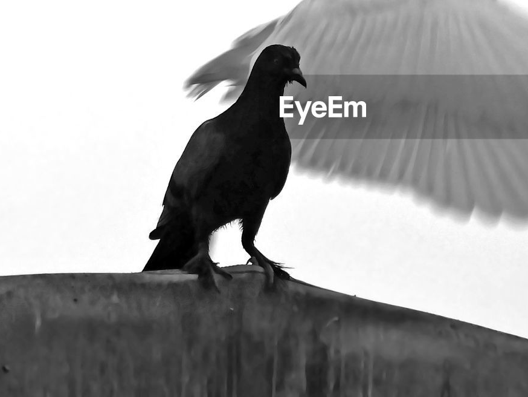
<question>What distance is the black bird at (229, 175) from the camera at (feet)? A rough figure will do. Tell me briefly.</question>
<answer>I'd say 4 feet.</answer>
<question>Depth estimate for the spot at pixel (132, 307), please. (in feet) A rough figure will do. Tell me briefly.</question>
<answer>4 feet or so.</answer>
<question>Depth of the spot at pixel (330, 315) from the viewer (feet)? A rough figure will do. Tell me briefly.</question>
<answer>Roughly 4 feet from the viewpoint.</answer>
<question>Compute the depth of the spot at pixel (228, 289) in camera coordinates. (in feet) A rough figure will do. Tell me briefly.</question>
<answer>Depth: 4 feet.</answer>
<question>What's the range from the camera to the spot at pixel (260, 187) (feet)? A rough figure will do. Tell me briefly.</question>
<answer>Roughly 5 feet from the viewpoint.</answer>
